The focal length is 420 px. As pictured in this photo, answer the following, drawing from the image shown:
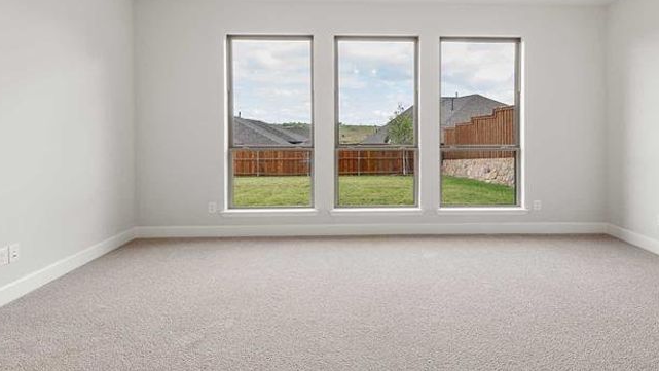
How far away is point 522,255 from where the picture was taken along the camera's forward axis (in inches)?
150

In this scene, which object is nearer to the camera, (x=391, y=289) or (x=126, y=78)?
(x=391, y=289)

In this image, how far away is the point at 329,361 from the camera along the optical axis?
2210 millimetres

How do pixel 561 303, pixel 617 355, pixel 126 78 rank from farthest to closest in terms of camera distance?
pixel 126 78
pixel 561 303
pixel 617 355

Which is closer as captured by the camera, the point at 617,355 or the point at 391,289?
the point at 617,355

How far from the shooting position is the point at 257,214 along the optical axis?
469cm

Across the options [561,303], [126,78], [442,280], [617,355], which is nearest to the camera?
[617,355]

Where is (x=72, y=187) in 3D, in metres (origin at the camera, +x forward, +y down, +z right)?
(3.78, -0.01, -2.13)

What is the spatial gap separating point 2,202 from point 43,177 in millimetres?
398

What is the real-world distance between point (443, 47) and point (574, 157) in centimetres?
192

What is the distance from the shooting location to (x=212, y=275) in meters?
3.56

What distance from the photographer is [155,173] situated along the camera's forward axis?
4.73 metres

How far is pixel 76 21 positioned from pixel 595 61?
5154 millimetres

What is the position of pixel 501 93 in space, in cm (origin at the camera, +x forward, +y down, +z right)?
(464, -108, 201)

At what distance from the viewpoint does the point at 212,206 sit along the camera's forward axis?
4746 mm

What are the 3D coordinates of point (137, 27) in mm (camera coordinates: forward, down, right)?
(4534, -1706, -2027)

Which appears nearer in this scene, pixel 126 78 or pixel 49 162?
pixel 49 162

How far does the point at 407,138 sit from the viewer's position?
15.6 feet

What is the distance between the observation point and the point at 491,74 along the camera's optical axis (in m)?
4.63

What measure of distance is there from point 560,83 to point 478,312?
3.04 meters

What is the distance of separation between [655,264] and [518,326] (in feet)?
6.38

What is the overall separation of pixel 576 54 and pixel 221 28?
392 centimetres

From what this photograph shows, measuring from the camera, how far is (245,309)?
2.87 metres
